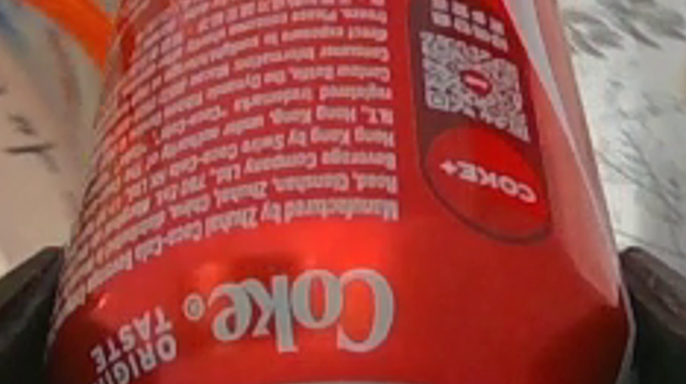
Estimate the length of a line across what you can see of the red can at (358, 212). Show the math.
Physical size: about 5.6 cm
Opposite edges: (91, 182), (610, 241)
Size in the image = sqrt((610 - 91)^2 + (241 - 182)^2) = 522 px
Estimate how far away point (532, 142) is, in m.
0.12
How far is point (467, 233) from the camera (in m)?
0.11
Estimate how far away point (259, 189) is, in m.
0.11
